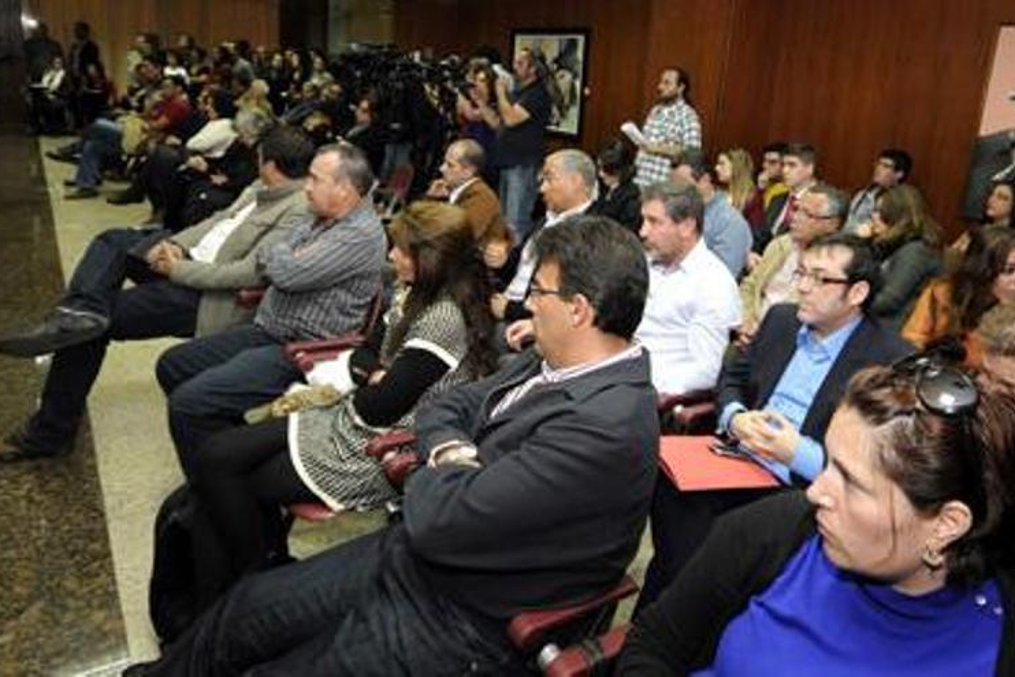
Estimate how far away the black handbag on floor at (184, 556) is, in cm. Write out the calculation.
Endpoints: (182, 484), (173, 641)
Actual size: about 38.0 cm
Apparent size = sqrt((182 - 173)^2 + (641 - 484)^2) = 157 px
Focal length: about 830 px
Depth = focal length * actual size / apparent size = 830 * 38.0 / 157 = 200.9 cm
